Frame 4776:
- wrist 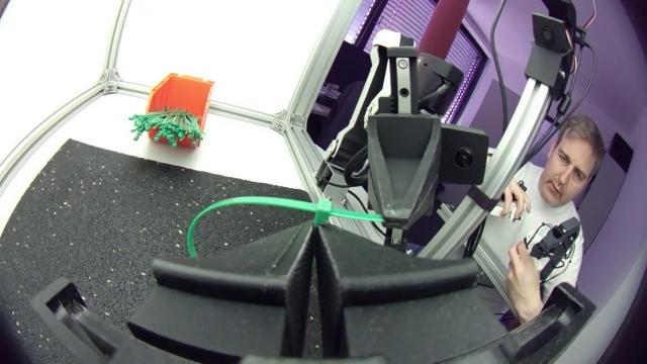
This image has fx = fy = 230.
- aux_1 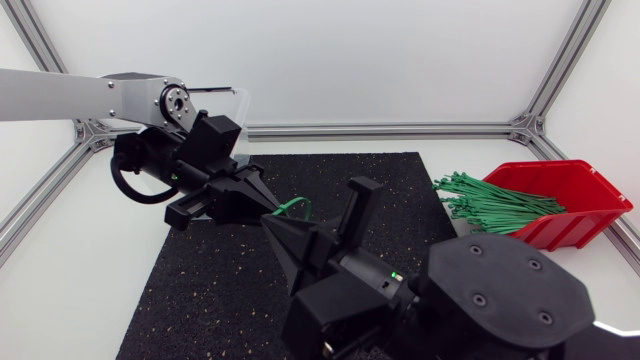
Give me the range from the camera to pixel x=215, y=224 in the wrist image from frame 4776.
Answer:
33.0 cm
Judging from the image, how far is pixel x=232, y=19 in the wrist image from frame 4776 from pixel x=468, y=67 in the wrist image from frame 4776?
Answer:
363.6 cm
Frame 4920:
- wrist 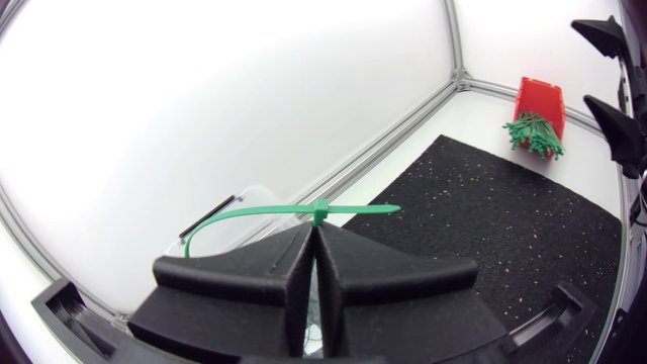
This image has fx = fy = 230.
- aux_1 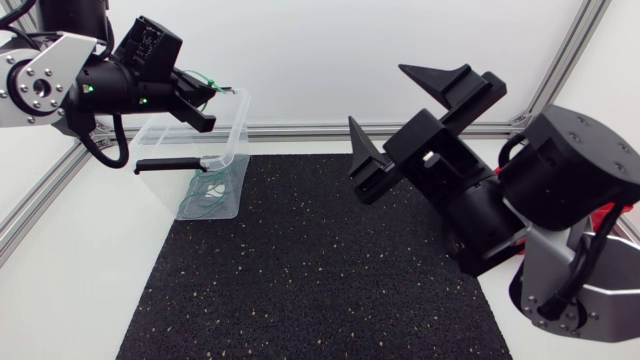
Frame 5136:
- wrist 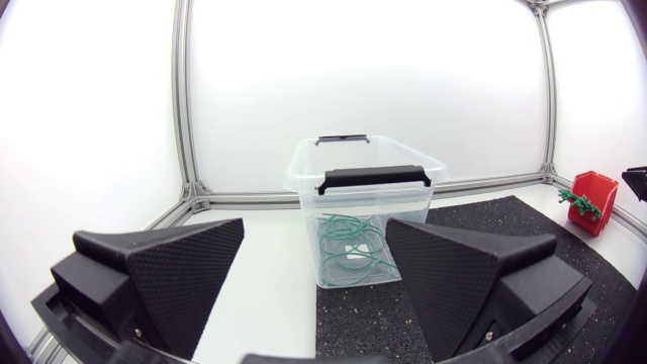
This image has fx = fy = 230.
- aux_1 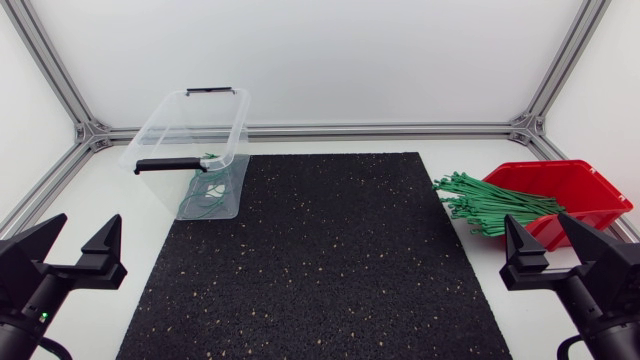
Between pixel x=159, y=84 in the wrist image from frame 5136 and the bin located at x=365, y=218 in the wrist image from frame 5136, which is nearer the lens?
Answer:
the bin located at x=365, y=218 in the wrist image from frame 5136
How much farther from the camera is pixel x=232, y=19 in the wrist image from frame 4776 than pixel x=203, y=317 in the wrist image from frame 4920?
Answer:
56.0 cm
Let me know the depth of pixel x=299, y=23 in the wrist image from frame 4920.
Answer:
37.9 cm
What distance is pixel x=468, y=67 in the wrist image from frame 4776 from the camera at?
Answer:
278.2 cm
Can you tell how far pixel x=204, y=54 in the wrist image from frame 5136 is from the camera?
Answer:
55.6 cm
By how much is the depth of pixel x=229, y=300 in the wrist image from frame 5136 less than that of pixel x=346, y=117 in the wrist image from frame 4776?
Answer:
75.9 cm
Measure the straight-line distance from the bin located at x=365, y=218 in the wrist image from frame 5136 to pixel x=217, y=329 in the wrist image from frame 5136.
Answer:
24.1 cm
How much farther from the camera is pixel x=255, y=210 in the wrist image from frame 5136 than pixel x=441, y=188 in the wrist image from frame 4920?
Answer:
18.6 cm
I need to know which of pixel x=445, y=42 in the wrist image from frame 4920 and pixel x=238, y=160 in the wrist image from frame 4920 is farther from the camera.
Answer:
pixel x=445, y=42 in the wrist image from frame 4920
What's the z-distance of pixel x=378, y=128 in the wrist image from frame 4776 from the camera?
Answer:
14.4 cm
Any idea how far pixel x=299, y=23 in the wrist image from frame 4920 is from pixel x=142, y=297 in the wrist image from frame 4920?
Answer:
70.3 cm
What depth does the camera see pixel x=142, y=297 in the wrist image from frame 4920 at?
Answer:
36.5 cm
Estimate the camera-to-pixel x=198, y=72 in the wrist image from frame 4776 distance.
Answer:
65.1 cm
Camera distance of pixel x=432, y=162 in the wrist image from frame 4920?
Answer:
47.9 cm
